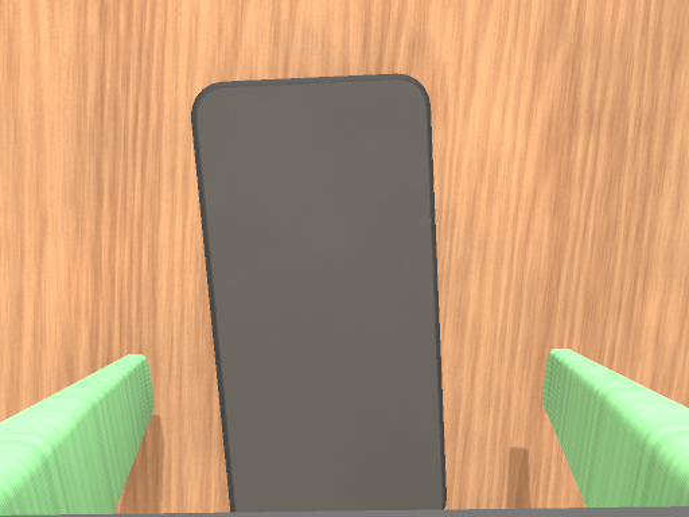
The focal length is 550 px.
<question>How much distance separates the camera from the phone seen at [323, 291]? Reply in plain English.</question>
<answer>As far as I can tell, the phone seen at [323, 291] is 163 mm from the camera.</answer>
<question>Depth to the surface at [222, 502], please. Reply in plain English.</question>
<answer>The camera's distance to the surface at [222, 502] comes out to 177 mm.</answer>
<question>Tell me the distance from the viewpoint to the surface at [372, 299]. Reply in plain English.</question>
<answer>The distance between the lens and the surface at [372, 299] is 165 mm.</answer>
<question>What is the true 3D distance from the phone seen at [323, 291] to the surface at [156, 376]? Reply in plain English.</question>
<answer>A straight line from the phone seen at [323, 291] to the surface at [156, 376] would be 58 mm long.</answer>
